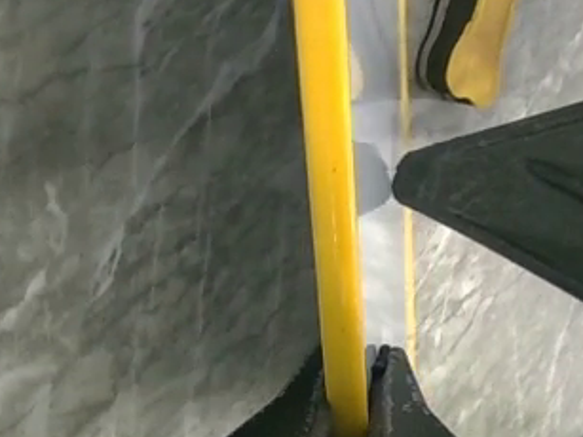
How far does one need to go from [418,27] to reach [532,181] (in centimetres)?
14.0

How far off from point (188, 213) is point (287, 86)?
5.6cm

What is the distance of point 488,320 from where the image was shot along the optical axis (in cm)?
39.2

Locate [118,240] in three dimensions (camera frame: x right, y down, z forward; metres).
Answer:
(-0.050, 0.007, 0.226)

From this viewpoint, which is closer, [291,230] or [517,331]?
[291,230]

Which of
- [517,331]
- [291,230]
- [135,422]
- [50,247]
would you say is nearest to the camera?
[50,247]

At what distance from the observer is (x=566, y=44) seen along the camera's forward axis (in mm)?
389

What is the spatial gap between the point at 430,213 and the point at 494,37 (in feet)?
0.482

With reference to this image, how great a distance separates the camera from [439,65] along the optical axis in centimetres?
29.7

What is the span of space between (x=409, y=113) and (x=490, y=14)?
5.2 cm

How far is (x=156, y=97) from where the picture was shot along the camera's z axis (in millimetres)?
226

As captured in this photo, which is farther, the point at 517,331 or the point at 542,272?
the point at 517,331

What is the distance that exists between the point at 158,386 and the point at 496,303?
0.214 m

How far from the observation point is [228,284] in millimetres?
260

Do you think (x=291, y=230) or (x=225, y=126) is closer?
(x=225, y=126)

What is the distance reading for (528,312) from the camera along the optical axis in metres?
0.426

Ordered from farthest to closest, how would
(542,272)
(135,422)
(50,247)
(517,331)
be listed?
(517,331) > (135,422) > (50,247) > (542,272)

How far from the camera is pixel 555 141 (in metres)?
0.177

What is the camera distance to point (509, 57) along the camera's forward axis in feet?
1.158

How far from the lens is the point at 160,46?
22.3cm

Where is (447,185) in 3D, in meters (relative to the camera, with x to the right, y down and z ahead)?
(0.040, -0.008, 0.186)

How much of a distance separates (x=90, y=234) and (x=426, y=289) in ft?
0.573

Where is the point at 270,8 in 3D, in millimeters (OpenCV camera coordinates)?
(-6, -67, 248)
